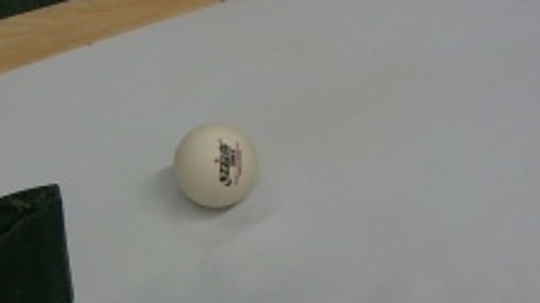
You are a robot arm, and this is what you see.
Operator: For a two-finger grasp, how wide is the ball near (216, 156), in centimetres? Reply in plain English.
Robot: The span of the ball near (216, 156) from edge to edge is 3.7 centimetres.
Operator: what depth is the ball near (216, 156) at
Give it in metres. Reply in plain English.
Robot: The estimated depth of the ball near (216, 156) from the camera is 0.234 metres.
